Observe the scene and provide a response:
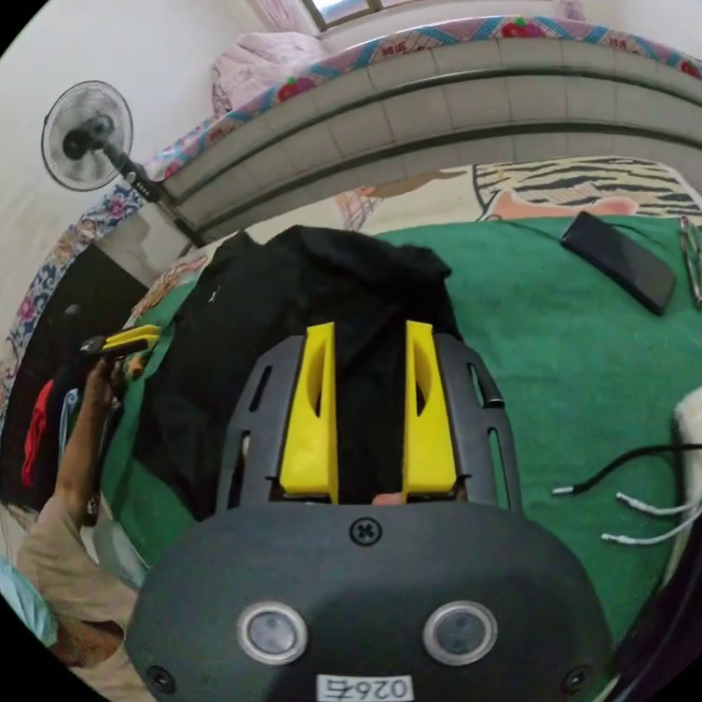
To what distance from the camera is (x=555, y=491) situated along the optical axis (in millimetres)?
223

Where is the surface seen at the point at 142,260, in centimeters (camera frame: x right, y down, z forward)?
(-141.1, -56.6, 138.7)

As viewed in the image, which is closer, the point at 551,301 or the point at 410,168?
the point at 551,301

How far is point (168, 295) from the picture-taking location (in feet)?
3.252

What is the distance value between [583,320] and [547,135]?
108.9cm

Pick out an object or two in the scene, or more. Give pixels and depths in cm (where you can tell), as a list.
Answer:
- shirt [297,289]
- dark phone [619,259]
- green sheet [558,345]: 28.6 cm
- fan [88,135]

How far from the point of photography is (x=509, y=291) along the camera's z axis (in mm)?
351

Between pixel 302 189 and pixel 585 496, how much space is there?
5.250ft

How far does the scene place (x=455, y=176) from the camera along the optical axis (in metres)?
0.551

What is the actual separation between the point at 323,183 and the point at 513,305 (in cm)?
126.1

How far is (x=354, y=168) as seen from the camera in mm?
1101

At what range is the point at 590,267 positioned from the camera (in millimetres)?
297

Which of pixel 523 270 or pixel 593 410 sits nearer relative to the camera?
pixel 593 410

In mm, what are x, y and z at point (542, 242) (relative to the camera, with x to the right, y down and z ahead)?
(329, -184, 354)

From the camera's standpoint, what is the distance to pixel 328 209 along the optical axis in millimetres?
727

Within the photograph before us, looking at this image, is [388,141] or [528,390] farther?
[388,141]

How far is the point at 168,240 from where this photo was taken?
1.577 m

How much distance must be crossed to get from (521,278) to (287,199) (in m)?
1.417
